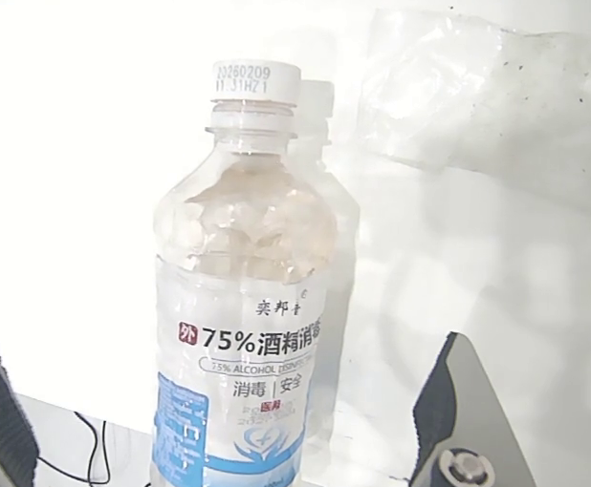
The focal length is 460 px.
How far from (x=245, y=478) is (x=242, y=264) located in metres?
0.081

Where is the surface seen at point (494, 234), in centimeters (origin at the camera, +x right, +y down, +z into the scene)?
(7.0, -0.3, 17.8)

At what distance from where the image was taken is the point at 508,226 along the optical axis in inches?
6.95

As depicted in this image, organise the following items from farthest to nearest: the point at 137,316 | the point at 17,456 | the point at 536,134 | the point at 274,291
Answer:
the point at 137,316 → the point at 536,134 → the point at 274,291 → the point at 17,456

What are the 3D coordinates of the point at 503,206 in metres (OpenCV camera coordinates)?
(0.072, -0.012, 0.176)

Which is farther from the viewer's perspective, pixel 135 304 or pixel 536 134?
pixel 135 304

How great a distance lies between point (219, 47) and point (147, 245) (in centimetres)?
9.3

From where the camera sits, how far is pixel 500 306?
7.18 inches

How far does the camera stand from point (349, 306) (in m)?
0.197

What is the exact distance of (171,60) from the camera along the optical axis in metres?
0.196

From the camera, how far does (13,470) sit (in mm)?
82

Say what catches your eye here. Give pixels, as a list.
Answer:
- clear bottle (237, 303)
- clear plastic bag (525, 111)

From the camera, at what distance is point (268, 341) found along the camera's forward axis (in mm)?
151

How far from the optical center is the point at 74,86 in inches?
8.28

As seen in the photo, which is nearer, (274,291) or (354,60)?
(274,291)

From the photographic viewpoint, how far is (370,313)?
196 millimetres

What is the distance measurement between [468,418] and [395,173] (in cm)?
10.3

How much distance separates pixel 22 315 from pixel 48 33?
0.156 metres
